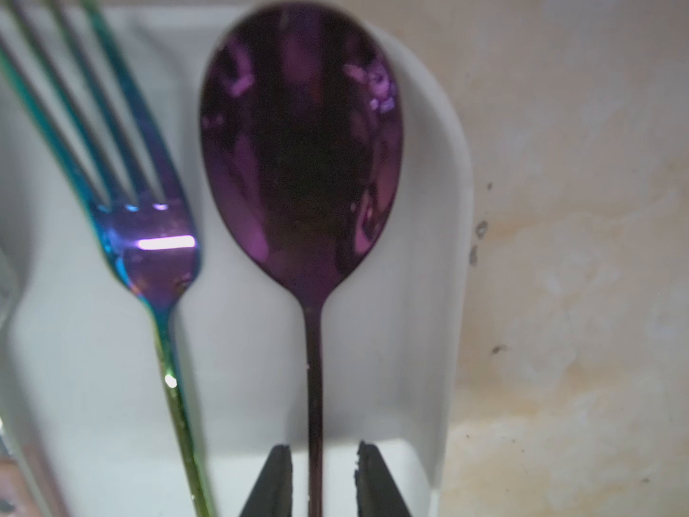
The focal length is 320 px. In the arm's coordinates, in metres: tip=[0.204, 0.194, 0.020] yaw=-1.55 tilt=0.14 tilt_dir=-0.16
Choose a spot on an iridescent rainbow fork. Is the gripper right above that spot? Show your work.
Iridescent rainbow fork: pixel (147, 242)
Going straight down, the gripper lands at: (346, 430)
Offset right in the image ≈ -0.048 m
Offset up in the image ≈ 0.058 m
Image right, in the arm's axes = (cos(yaw), sin(yaw)) = (cos(-1.55), sin(-1.55)) = (0.021, -1.000)
Image up, in the arm's axes = (-sin(yaw), cos(yaw)) = (1.000, 0.021)
Move = offset right × image right + offset up × image up = -0.048 × (0.021, -1.000) + 0.058 × (1.000, 0.021) = (0.057, 0.049) m
New position = tip + move = (0.204, 0.194) + (0.057, 0.049) = (0.261, 0.243) m
Distance to move = √(0.057² + 0.049²) = 0.075 m
Lined up (within 0.02 m)? 0.075 ≥ 0.02, so no
